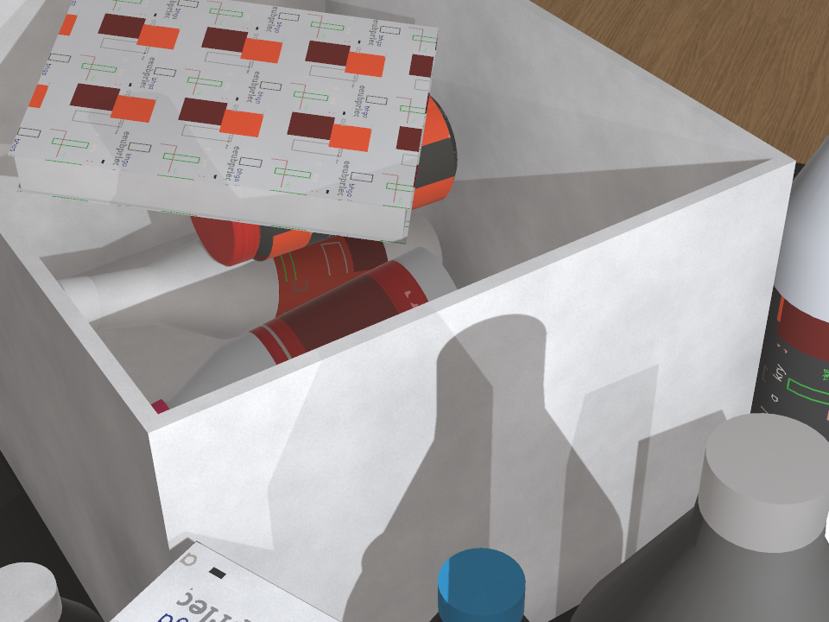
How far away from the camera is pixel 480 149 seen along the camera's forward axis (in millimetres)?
795

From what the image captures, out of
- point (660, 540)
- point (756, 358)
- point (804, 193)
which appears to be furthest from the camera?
point (756, 358)

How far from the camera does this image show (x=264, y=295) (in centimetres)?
76.1

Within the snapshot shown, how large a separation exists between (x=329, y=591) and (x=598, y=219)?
0.259 m

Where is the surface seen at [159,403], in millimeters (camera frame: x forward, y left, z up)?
(606, 112, -41)

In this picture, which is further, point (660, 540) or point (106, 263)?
point (106, 263)

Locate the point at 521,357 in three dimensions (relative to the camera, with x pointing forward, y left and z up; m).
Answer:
(0.553, -0.043, -0.018)

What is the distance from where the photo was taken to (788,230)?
612 millimetres

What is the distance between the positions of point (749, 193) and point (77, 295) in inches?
13.51

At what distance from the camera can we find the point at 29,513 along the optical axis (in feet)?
2.413

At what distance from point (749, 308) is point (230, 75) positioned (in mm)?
284

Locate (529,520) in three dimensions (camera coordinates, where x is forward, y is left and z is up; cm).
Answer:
(61.8, -5.1, -9.3)

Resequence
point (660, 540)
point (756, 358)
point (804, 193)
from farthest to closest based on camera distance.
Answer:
point (756, 358) → point (804, 193) → point (660, 540)

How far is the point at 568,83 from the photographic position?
698 millimetres

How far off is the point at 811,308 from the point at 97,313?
14.03 inches

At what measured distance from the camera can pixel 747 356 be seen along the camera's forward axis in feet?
2.129

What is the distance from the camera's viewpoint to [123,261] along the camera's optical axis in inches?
35.76

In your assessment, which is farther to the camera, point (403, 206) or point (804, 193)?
point (403, 206)

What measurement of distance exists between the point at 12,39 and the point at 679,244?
421mm

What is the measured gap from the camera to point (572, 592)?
67.2 centimetres

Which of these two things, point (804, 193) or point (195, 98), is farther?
point (195, 98)

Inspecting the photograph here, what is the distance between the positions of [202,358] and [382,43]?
226mm

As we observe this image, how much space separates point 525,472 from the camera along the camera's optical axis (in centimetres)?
59.6
